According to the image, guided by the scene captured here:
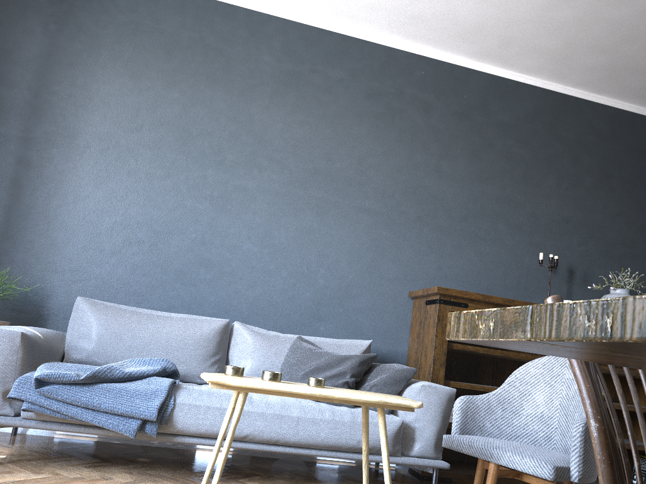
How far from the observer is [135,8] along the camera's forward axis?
3.70m

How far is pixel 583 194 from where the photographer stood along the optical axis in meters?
4.34

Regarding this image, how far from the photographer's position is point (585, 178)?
4.36 metres

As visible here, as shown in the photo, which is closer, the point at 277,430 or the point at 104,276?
the point at 277,430

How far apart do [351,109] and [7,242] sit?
237 cm

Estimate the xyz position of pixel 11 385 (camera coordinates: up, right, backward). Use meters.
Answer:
(-0.58, -1.35, -2.41)

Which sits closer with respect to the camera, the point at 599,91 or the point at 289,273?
the point at 289,273

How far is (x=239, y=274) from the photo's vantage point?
3.61 meters

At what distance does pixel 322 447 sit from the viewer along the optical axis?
8.64 ft

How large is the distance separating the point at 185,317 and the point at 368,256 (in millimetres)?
1320

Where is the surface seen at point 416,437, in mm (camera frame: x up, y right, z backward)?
(-941, 473, -2824)

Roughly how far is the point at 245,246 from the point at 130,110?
3.75 feet

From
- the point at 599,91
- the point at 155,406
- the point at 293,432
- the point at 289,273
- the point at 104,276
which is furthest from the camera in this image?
the point at 599,91

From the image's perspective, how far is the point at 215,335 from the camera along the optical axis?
3183 millimetres

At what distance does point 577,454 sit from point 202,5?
3.48 meters

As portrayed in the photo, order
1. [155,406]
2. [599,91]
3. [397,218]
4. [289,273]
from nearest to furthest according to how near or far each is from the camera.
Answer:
1. [155,406]
2. [289,273]
3. [397,218]
4. [599,91]

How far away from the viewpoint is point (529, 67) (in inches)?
167

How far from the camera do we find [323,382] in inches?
80.1

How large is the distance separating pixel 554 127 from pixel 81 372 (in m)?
3.74

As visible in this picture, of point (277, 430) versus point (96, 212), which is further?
point (96, 212)

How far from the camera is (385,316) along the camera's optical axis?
3805mm

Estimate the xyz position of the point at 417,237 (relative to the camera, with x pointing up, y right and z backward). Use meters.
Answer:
(0.09, 0.67, -3.95)

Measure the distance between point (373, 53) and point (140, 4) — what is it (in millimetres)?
1632
